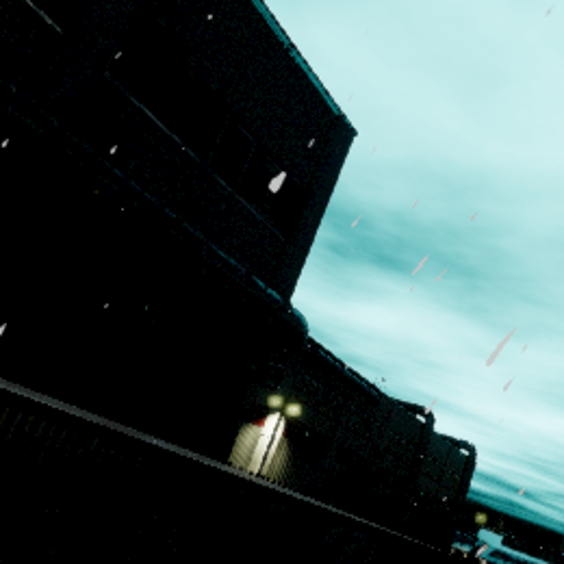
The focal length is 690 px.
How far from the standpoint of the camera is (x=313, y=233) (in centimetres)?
1927

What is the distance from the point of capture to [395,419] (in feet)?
203

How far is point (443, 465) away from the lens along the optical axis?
72377 mm

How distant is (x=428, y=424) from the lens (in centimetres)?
6394
